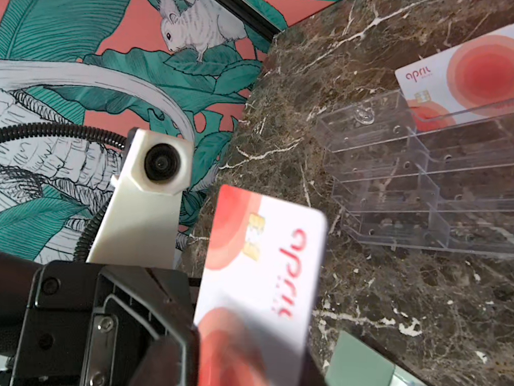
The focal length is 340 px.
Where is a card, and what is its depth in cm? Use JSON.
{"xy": [481, 80], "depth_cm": 23.9}
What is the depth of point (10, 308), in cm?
21.4
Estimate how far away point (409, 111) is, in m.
0.293
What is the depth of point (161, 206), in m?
0.202
